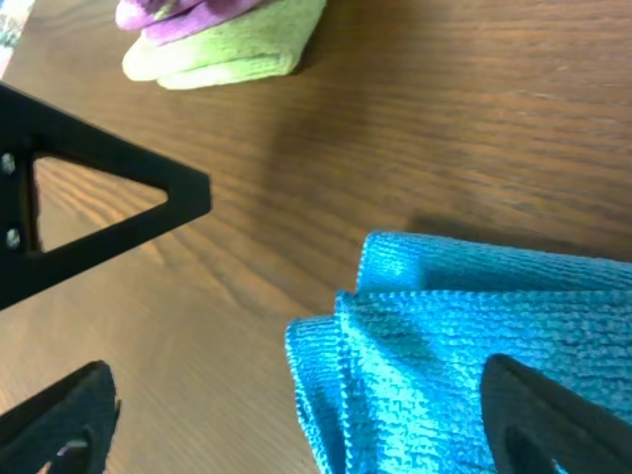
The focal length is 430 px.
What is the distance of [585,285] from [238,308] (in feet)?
0.539

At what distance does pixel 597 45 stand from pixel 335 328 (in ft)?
0.501

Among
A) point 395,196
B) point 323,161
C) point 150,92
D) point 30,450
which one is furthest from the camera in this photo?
point 150,92

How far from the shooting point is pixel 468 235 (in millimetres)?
183

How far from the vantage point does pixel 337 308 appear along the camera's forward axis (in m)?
0.142

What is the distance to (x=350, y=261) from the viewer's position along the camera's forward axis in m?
0.209

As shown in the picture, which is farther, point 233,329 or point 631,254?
point 233,329

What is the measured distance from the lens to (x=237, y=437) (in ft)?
0.709

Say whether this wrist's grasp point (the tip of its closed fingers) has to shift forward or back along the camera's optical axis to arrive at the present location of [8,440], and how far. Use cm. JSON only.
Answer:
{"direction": "back", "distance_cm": 3.2}

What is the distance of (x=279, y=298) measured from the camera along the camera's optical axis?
0.738 feet

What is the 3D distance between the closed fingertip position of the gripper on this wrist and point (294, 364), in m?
0.057

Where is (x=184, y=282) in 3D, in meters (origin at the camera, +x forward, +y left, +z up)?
(0.267, 0.084, -0.029)

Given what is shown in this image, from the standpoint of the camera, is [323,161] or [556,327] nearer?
[556,327]

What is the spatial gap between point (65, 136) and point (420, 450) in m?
0.140

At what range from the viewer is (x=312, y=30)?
0.836 ft

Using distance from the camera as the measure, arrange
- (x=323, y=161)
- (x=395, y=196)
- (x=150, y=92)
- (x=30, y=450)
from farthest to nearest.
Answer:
1. (x=150, y=92)
2. (x=323, y=161)
3. (x=395, y=196)
4. (x=30, y=450)

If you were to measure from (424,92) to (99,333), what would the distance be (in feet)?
0.886

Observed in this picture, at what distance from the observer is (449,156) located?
0.196 meters

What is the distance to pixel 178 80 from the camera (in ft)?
1.005

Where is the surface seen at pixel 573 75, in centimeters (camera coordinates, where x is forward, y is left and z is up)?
(17.7, -10.3, 6.5)

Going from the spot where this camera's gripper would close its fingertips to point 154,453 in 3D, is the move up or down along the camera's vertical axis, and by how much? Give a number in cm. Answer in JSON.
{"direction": "down", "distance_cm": 9.3}

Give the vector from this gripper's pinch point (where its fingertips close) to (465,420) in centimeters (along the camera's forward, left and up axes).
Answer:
(2.6, -4.8, -1.7)

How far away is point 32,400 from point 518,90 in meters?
0.201

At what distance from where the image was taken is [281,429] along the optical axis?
20.4 centimetres

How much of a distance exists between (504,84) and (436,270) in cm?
9.4

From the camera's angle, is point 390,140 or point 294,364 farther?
point 390,140

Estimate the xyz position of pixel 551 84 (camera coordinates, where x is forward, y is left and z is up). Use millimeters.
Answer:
(181, -96, 63)
